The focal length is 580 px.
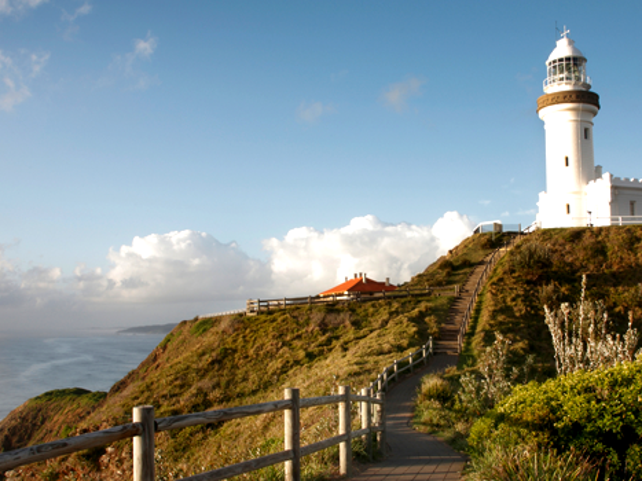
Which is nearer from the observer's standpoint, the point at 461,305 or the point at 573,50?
the point at 461,305

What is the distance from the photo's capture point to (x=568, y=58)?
145ft

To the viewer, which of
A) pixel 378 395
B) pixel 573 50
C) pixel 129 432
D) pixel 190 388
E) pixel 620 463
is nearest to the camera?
pixel 129 432

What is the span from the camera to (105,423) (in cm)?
2469

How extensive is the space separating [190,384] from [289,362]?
5.00m

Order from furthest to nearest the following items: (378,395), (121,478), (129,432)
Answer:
(121,478) → (378,395) → (129,432)

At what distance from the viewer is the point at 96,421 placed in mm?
26923

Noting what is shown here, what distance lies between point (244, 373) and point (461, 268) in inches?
772

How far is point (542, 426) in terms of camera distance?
745 centimetres

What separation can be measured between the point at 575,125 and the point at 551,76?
4.66 m

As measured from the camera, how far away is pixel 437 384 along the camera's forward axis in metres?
15.3

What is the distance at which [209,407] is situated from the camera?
26.4 meters

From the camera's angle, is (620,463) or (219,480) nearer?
(219,480)

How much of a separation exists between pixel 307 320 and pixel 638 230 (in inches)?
956

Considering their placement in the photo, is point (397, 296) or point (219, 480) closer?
point (219, 480)

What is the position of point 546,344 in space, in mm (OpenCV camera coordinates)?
(10698, 4941, 26591)

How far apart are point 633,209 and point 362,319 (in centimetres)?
2518

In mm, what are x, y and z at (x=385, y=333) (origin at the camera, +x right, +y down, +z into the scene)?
(3266, 4656, 28924)

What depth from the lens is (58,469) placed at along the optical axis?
64.4 feet

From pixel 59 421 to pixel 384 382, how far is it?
1048 inches

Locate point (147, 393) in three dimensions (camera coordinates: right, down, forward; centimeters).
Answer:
(-835, 748, 2946)

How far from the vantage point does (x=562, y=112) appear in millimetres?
44377

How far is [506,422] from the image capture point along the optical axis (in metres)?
7.85
